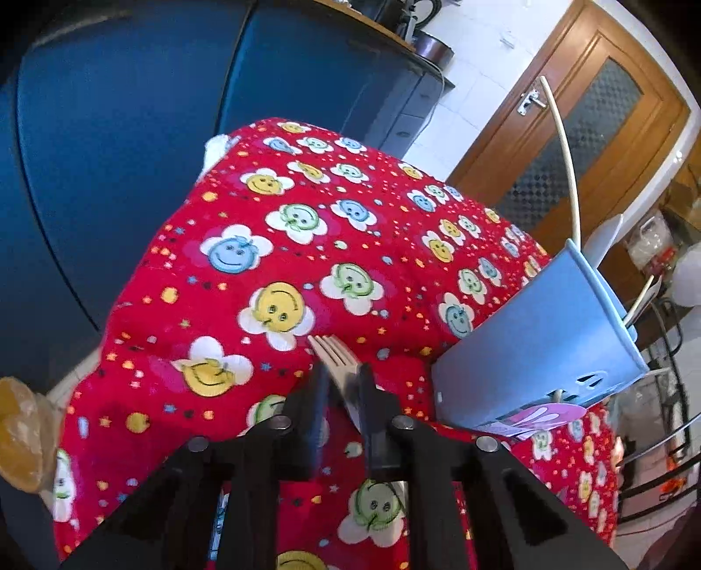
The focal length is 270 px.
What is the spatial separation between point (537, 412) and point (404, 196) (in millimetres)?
234

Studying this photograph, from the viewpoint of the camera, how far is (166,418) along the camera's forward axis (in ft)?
0.276

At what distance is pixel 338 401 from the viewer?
0.120 m

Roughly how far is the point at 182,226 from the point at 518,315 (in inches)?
7.55

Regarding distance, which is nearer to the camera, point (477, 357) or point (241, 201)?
point (477, 357)

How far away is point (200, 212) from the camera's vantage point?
0.143 metres

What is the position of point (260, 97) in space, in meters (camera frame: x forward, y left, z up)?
(0.420, 0.174, 0.414)

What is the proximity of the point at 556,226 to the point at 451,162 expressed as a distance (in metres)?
0.690

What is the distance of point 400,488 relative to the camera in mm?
105

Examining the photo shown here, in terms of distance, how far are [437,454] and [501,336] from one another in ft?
0.295

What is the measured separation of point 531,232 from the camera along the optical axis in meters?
1.208

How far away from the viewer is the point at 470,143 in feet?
3.768

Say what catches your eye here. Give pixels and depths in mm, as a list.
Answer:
- pale fork (335, 351): 132 mm

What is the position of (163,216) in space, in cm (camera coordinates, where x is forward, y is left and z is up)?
(46.2, 38.7, 17.9)

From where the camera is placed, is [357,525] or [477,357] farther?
[477,357]

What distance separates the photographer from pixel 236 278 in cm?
13.3

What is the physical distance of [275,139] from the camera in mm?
226

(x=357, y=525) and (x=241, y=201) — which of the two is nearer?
(x=357, y=525)
